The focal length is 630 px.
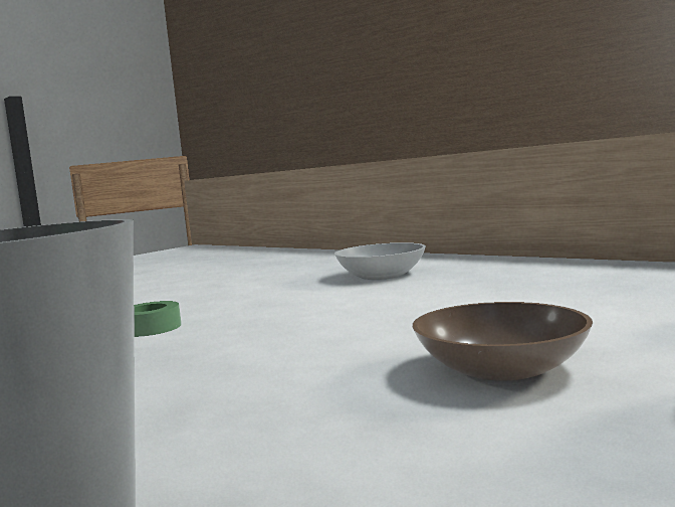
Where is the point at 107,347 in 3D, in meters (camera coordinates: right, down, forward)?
(-0.077, 0.032, 0.208)

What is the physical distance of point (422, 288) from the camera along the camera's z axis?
0.627 meters

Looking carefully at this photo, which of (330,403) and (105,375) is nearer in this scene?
(105,375)

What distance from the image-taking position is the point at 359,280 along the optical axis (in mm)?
700

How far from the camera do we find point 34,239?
0.183m

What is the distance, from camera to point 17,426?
0.623 feet

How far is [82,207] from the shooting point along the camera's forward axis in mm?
2240

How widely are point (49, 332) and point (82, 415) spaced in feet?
0.104

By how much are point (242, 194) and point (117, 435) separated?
91.4 centimetres

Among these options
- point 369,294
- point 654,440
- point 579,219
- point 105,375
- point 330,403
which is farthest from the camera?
point 579,219

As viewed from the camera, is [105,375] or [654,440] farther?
[654,440]

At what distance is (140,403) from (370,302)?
26.7 cm

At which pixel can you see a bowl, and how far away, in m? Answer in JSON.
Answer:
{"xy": [502, 330], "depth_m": 0.412}

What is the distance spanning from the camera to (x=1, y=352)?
18.4 cm

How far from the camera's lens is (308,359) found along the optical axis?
42.4 cm

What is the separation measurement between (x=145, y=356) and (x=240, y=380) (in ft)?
0.361

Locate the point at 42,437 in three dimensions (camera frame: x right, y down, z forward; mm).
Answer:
(-93, 58, 194)

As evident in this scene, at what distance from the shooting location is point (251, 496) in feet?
0.819
